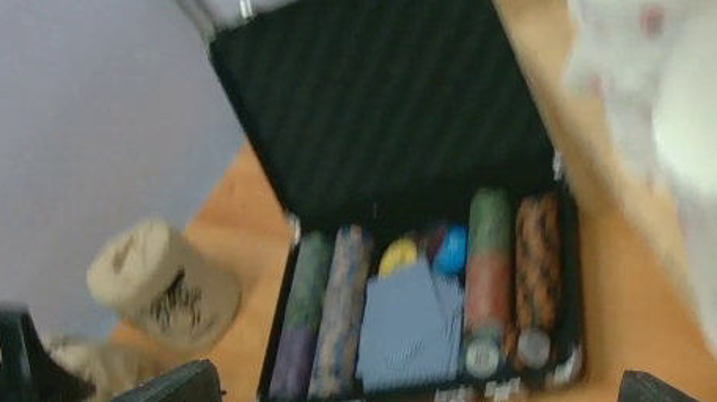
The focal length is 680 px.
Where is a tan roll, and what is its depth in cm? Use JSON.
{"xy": [173, 294], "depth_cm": 67.6}
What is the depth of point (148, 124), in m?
0.875
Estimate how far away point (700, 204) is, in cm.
18.5
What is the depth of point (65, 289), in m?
0.835
